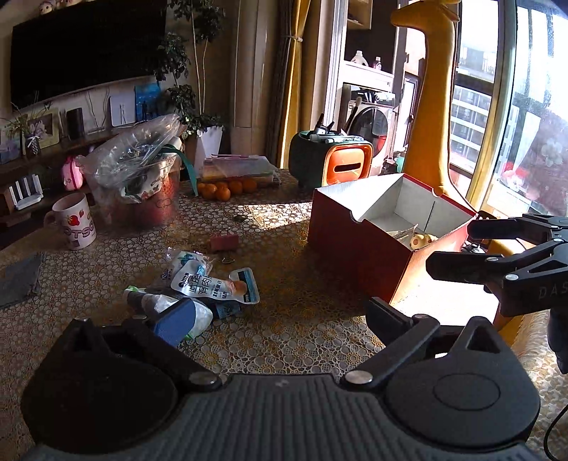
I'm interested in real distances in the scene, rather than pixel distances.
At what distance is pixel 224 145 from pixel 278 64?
73.4 centimetres

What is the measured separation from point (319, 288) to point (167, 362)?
1.141 feet

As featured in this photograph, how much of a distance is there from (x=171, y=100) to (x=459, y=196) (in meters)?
1.800

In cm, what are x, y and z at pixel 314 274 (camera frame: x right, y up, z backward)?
(5.4, -6.1, -42.2)

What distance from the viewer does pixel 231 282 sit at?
35.1cm

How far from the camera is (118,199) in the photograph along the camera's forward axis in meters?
0.441

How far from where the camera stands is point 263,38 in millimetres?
1388

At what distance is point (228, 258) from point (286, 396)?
39.7 centimetres

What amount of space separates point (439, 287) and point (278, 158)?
5.108 ft

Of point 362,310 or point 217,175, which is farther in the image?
point 217,175

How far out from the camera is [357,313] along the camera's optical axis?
0.356 metres

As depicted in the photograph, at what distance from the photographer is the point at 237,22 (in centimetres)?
133.8

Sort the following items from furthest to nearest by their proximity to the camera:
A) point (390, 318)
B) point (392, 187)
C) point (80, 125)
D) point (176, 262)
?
point (80, 125) → point (392, 187) → point (176, 262) → point (390, 318)

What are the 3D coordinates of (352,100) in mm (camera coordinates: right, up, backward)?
(523, 990, -1715)

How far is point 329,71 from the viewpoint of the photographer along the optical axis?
58.98 inches

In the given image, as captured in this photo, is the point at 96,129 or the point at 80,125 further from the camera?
the point at 96,129

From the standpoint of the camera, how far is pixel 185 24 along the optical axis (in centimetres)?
127.8

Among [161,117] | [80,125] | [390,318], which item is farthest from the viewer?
[80,125]

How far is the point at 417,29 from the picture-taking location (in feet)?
1.944

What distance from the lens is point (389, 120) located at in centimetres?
203.7

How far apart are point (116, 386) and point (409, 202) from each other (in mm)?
634

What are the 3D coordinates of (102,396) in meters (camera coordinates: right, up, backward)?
(-0.042, -0.038, -0.044)
